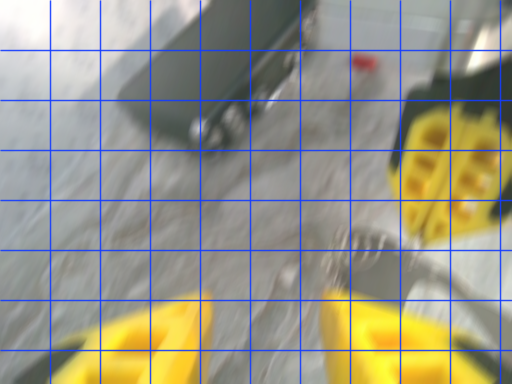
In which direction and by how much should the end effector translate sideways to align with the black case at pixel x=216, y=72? 66 millimetres left.
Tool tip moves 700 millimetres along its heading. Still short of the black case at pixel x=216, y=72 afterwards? Nope.
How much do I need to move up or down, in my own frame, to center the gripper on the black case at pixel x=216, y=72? 35 millimetres up.
